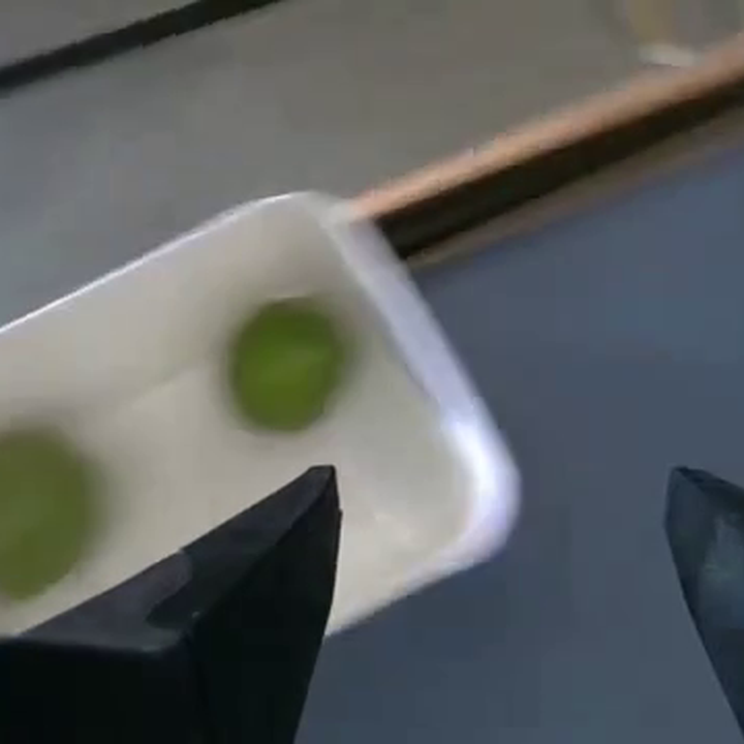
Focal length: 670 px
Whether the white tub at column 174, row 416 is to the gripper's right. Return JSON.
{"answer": false}
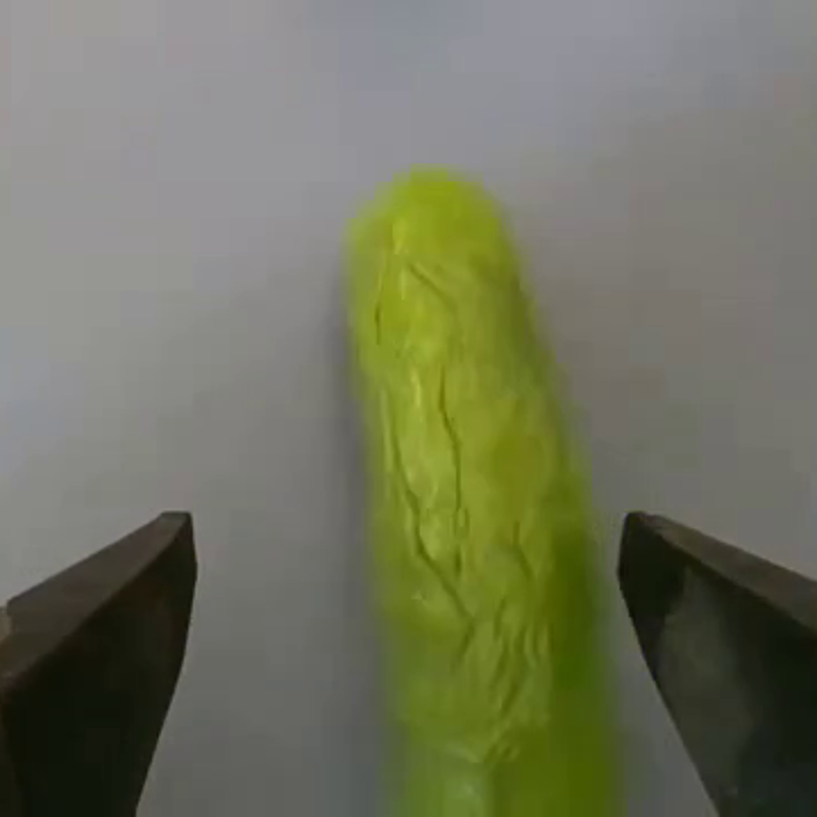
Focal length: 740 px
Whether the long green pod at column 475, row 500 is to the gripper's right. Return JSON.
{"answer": true}
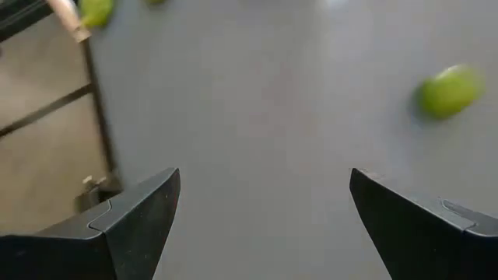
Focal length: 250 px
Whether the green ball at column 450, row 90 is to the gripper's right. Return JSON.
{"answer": true}
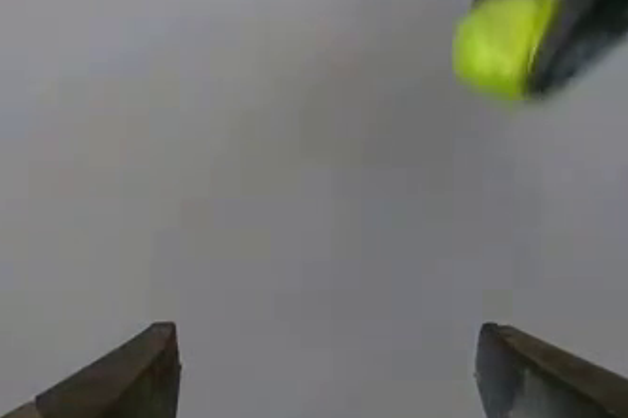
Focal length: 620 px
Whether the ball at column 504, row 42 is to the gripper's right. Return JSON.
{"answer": true}
